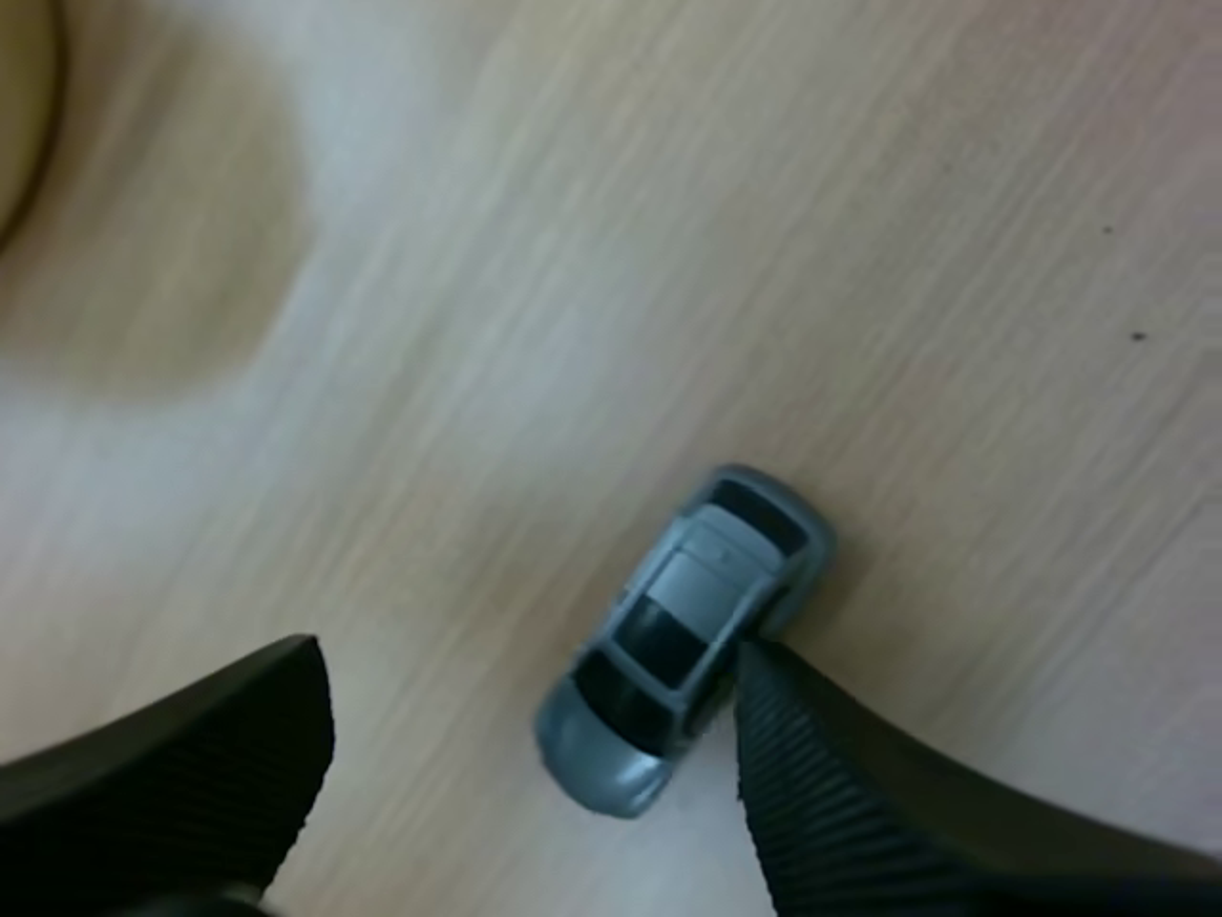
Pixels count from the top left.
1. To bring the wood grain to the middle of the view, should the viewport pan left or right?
right
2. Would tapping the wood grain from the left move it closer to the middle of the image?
no
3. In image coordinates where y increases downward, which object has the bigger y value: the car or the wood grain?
the car
